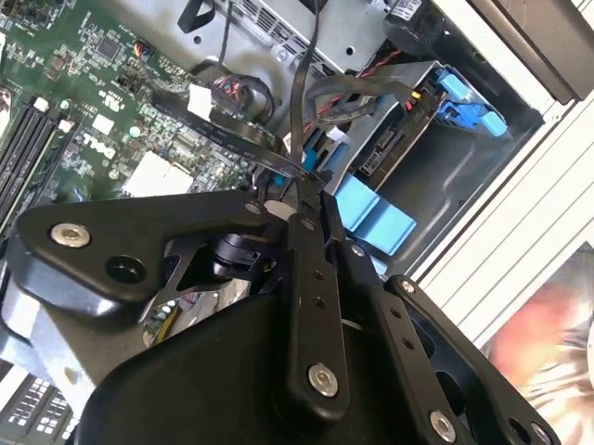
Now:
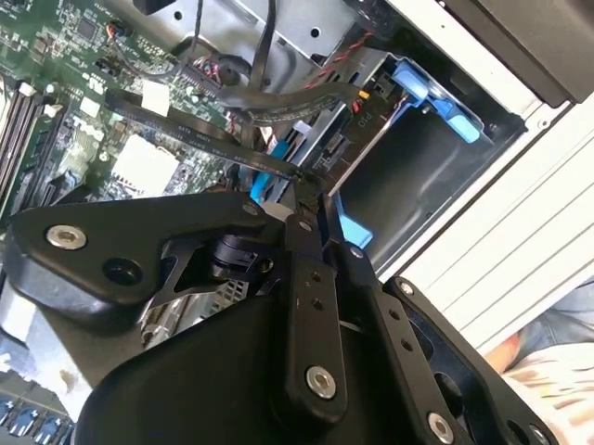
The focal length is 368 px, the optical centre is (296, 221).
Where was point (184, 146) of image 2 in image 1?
[198, 161]
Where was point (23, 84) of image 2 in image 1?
[39, 100]
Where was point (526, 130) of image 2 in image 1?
[544, 123]
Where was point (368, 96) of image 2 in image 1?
[419, 96]
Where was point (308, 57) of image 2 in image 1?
[343, 71]
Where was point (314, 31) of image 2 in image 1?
[349, 50]
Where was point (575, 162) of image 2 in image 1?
[535, 173]
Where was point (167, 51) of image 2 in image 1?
[187, 71]
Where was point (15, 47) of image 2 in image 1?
[29, 64]
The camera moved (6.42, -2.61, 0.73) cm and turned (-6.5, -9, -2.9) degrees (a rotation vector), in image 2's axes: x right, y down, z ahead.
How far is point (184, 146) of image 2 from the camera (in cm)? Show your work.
Same point in image 1: (198, 161)
Lens distortion: small
Without the rotation = (198, 161) rotated by (6.5, 9, 2.9) degrees = (260, 116)
Shift in x = 260 − 184 = 76 px
Pixels from centre = 260 − 296 = -36 px
Depth = (focal length × move right − pixels from centre × move ahead) / shift = (368 × 6.42 − (-36) × 0.73) / 76 = (2362.56 − (-26.28)) / 76 = 2388.84 / 76 = 31.4 cm
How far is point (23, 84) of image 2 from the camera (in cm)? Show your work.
Same point in image 1: (39, 100)
Lens distortion: small
Without the rotation = (39, 100) rotated by (6.5, 9, 2.9) degrees = (115, 54)
Shift in x = 115 − 23 = 92 px
Pixels from centre = 115 − 296 = -181 px
Depth = (focal length × move right − pixels from centre × move ahead) / shift = (368 × 6.42 − (-181) × 0.73) / 92 = (2362.56 − (-132.13)) / 92 = 2494.69 / 92 = 27.1 cm
